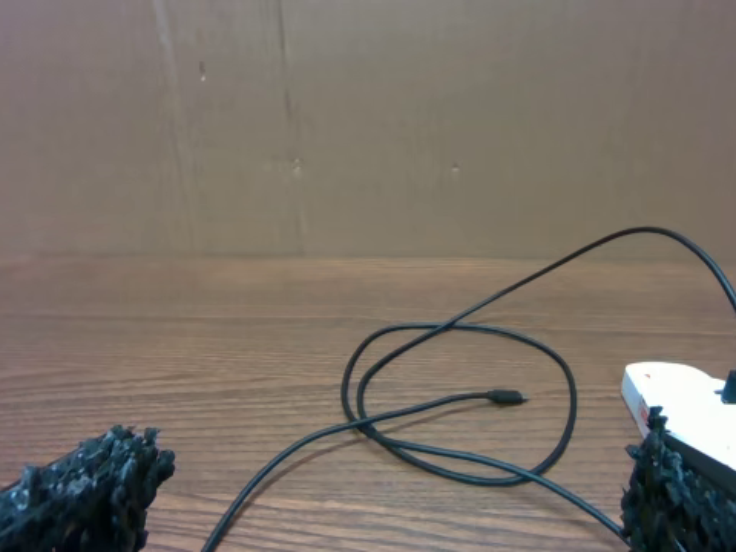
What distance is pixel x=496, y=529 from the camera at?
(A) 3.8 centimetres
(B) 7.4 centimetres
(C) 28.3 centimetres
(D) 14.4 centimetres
(C) 28.3 centimetres
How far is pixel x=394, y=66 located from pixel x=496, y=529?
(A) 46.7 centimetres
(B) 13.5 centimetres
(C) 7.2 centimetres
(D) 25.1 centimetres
(A) 46.7 centimetres
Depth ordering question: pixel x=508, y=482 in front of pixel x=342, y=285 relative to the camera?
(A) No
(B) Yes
(B) Yes
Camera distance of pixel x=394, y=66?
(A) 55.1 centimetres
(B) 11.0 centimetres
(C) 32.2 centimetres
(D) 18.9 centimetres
(A) 55.1 centimetres
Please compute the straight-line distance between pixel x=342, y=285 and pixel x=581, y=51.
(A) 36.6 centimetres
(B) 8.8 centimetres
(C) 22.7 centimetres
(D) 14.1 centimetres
(A) 36.6 centimetres
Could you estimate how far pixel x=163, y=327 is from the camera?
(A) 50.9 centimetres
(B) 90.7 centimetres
(A) 50.9 centimetres
